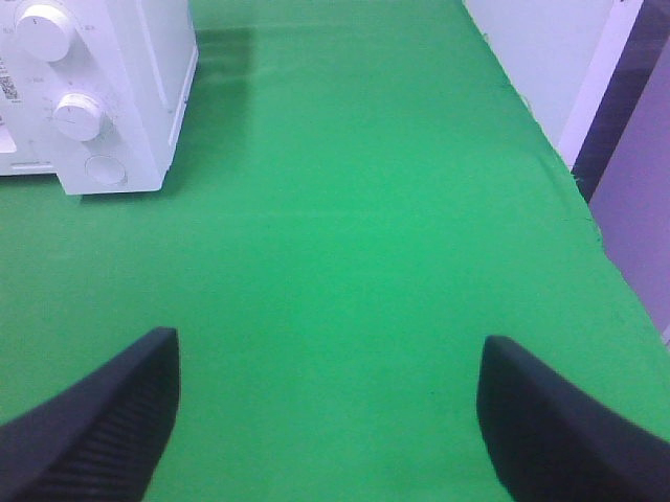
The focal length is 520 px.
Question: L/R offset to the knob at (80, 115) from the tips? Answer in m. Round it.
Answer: 0.21m to the left

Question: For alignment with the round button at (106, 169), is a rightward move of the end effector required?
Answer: nope

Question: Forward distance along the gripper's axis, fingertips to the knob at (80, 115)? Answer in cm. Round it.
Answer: 35cm

